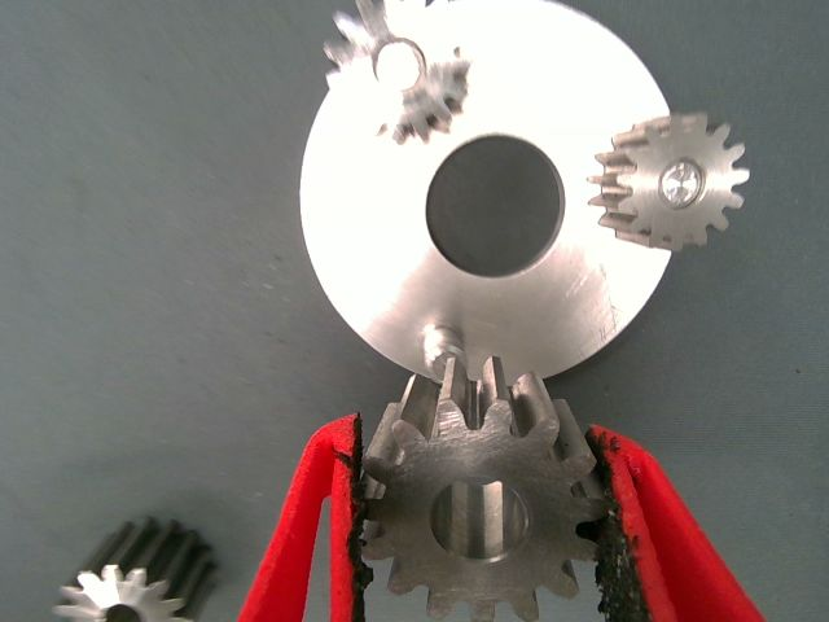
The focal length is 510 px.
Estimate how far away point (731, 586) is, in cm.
6.3
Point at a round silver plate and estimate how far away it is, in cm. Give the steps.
Pixel: (557, 83)
Opposite edges: (301, 192), (597, 189)
Size in the image = √((597 − 301)² + (192 − 189)²) = 296 px
Actual size ≈ 10.8 cm
Distance = focal length × actual size ÷ size in the image = 510 × 10.8 ÷ 296 = 18.6 cm
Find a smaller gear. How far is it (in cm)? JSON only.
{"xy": [390, 57], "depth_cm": 14.6}
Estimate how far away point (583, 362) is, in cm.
20.9
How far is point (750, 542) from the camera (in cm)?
24.1
